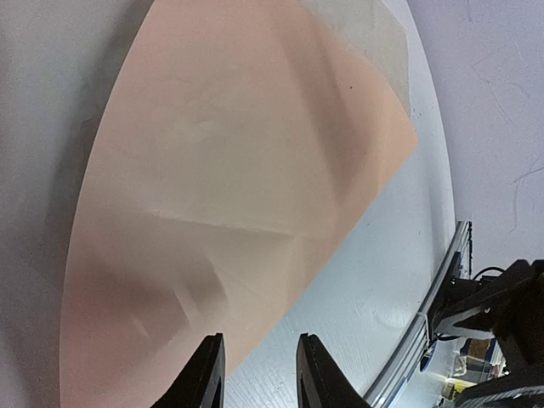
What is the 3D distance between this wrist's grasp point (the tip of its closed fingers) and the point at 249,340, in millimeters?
102

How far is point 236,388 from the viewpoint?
176mm

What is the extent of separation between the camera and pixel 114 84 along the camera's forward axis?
0.126 meters

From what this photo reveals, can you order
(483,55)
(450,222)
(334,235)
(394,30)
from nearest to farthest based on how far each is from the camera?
(334,235) → (394,30) → (483,55) → (450,222)

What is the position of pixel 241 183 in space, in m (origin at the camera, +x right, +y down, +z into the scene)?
(-0.014, -0.010, 0.179)

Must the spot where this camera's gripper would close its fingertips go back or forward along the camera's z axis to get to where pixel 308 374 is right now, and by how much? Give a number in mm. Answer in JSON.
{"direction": "back", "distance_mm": 21}

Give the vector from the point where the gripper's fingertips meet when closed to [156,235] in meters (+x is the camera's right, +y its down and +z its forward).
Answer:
(-0.056, -0.033, 0.049)

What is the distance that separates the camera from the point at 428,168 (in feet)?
1.333

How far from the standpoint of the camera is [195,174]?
15.7cm

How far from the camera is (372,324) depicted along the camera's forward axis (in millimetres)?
297

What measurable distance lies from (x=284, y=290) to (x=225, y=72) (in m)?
0.155

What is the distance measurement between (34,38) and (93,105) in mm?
50

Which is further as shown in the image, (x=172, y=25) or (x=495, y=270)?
(x=495, y=270)

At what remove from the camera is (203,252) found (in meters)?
0.161

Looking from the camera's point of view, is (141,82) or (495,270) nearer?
(141,82)

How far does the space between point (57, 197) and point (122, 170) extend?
0.036 metres

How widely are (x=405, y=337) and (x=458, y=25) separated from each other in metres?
0.560

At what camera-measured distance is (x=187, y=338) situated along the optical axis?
0.154m

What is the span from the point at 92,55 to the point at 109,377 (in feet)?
0.556

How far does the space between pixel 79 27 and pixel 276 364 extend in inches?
10.10

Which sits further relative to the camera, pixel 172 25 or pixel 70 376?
pixel 172 25

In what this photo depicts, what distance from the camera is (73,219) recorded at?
0.115 meters

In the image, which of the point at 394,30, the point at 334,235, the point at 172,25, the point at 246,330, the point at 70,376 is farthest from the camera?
the point at 394,30

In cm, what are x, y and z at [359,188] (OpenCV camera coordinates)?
(9.1, -1.0, 26.8)

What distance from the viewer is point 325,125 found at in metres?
0.233

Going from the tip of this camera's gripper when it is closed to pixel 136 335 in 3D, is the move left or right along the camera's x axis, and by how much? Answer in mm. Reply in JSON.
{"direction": "left", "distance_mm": 69}

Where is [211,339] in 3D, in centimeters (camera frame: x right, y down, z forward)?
(-1.7, 4.6, 8.5)
